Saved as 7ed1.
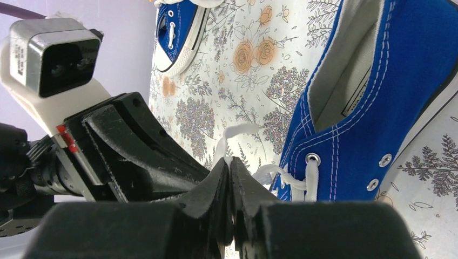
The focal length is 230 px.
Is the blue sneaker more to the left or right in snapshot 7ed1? right
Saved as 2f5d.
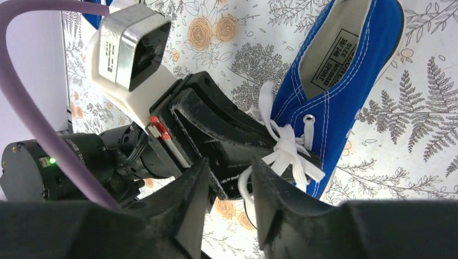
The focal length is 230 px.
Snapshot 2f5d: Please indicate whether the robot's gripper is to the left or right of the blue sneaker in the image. left
